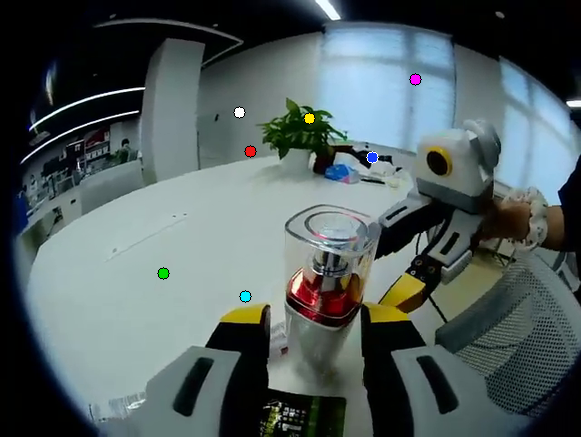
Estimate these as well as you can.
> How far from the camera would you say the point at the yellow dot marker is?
approx. 0.81 metres
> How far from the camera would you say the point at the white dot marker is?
approx. 2.27 metres
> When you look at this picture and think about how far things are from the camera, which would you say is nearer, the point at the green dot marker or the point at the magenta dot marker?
the point at the green dot marker
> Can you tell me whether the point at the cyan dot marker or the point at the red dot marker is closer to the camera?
the point at the cyan dot marker
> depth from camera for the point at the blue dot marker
approx. 1.23 metres
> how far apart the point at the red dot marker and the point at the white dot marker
approx. 0.63 metres
